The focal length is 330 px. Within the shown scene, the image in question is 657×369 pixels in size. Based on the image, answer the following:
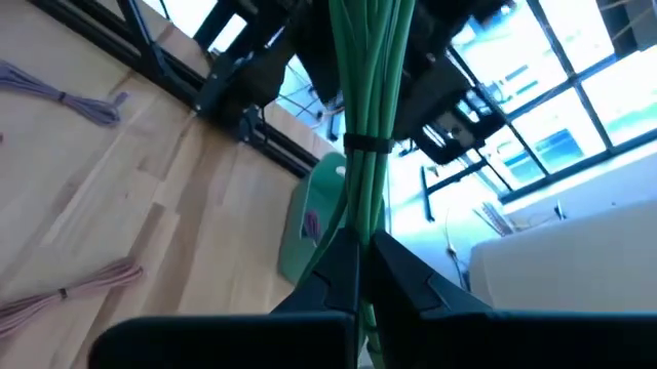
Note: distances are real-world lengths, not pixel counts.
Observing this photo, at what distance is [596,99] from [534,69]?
869 millimetres

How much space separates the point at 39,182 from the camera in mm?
407

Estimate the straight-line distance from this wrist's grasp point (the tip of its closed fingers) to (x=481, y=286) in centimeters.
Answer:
23.2

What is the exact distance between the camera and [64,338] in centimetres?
35.9

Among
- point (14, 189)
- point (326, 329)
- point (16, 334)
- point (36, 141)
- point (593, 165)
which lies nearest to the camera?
point (326, 329)

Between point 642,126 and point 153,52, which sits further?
point 642,126

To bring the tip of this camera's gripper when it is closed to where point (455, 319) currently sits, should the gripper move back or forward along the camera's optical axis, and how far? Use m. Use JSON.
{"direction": "back", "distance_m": 0.066}

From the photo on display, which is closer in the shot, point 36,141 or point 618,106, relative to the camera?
point 36,141

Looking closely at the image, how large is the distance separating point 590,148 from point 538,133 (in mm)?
703

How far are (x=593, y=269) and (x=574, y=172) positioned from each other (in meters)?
5.023

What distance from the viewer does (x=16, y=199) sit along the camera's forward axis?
38.4 cm

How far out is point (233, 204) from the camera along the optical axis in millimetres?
607

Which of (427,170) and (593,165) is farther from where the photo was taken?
(593,165)

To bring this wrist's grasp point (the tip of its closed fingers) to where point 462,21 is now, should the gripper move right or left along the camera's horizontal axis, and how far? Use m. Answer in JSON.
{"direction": "right", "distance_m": 0.069}

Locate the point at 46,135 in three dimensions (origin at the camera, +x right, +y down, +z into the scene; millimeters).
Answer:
(-382, -65, 436)

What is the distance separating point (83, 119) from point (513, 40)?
4.045 metres

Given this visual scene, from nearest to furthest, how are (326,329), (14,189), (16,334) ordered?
(326,329), (16,334), (14,189)

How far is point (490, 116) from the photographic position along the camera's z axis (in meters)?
0.221

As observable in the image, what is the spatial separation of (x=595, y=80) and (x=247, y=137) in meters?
4.396

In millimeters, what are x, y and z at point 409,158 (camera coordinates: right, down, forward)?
(828, -294, 3718)

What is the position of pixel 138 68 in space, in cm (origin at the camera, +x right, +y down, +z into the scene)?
(-34.7, -20.6, 58.1)

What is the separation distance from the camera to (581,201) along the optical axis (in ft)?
13.488

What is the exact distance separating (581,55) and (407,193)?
7.953 feet

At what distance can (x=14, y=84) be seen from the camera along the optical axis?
0.432m

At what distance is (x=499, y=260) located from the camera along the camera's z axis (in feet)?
1.008

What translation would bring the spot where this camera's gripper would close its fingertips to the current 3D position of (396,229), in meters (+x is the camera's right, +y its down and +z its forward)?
(0.519, 0.363, 2.745)

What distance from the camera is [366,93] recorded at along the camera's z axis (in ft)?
0.313
